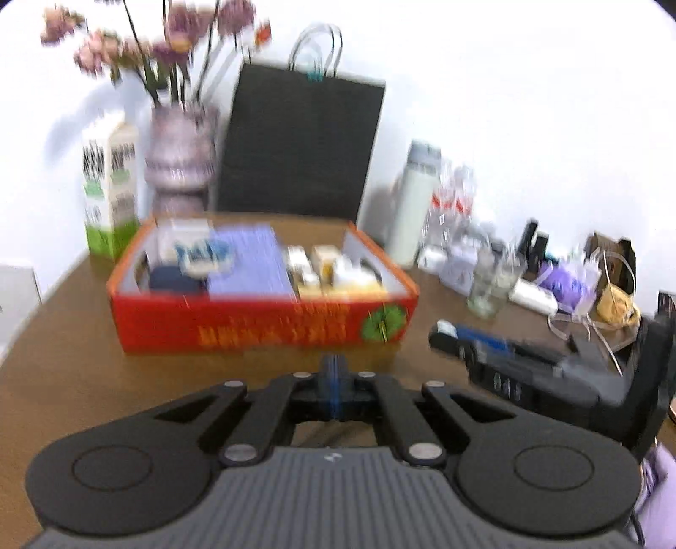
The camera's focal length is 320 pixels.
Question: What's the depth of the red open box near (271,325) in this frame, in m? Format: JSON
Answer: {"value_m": 0.301}

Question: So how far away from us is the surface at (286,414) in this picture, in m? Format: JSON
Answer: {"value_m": 0.081}

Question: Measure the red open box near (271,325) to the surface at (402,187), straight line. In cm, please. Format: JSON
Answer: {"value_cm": 37.0}

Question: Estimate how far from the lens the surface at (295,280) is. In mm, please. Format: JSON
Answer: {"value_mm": 460}

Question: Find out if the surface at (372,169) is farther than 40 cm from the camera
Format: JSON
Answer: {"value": true}

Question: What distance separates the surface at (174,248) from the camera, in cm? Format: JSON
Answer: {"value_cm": 37.9}

